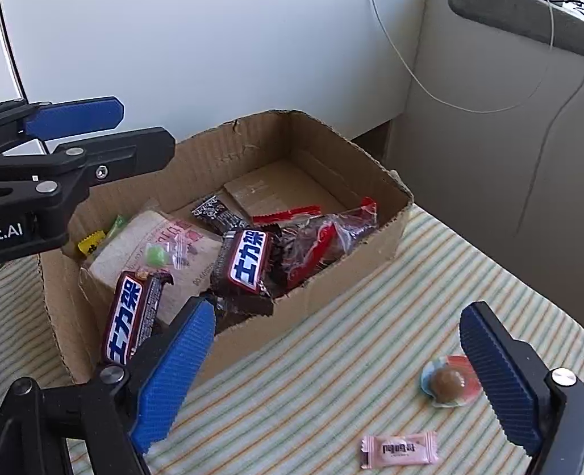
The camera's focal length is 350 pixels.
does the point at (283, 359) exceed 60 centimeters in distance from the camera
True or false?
False

